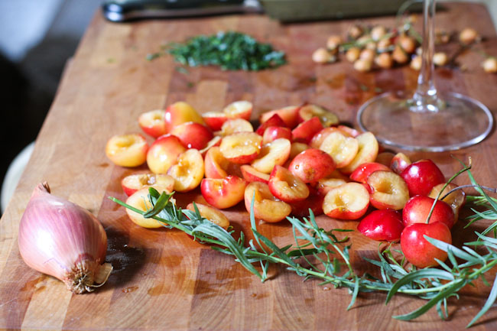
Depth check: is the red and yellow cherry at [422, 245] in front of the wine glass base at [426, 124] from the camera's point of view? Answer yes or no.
yes

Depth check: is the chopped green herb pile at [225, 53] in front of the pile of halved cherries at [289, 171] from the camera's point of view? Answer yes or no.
no

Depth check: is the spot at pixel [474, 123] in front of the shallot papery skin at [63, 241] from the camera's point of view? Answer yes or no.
no

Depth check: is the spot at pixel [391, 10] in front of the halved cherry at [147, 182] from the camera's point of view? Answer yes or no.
no

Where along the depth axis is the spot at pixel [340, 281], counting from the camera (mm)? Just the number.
373

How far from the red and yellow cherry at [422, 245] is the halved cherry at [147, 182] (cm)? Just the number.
14.0

